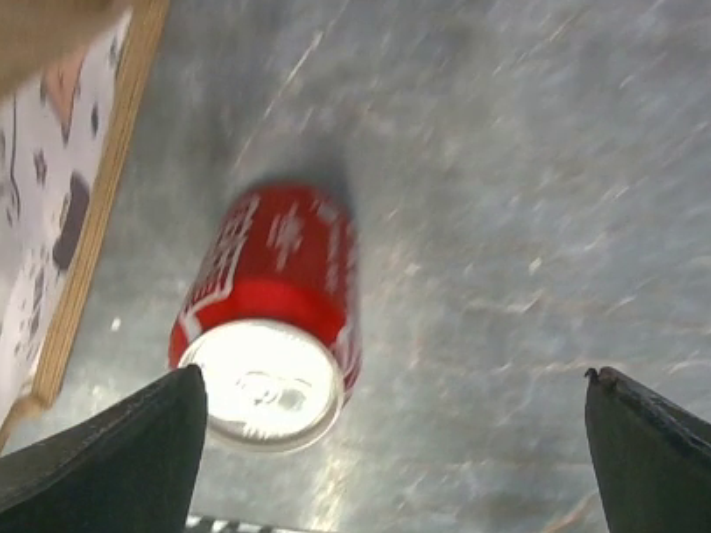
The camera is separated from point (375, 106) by 11.6 inches.
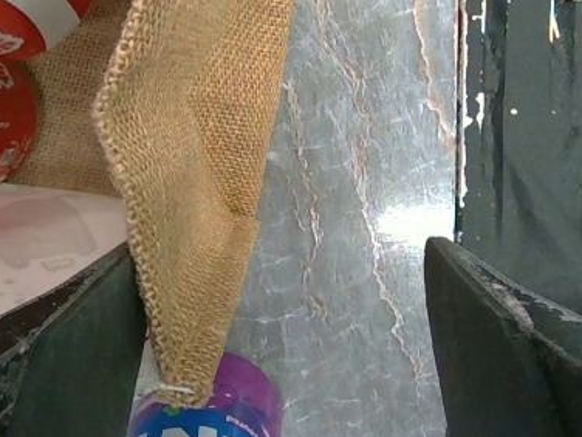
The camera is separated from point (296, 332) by 11.4 inches.
